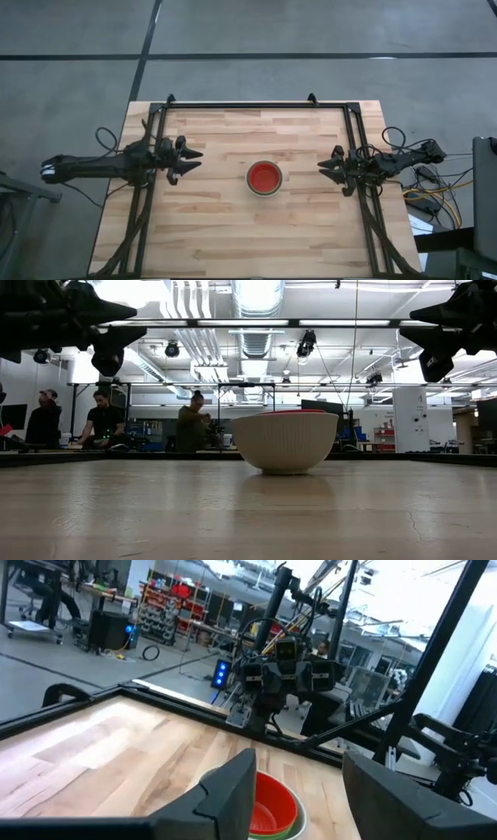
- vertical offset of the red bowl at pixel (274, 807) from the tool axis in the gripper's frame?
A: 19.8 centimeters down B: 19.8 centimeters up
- A
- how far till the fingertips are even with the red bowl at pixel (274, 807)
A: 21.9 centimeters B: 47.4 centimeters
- A
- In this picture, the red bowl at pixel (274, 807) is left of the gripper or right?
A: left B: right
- A
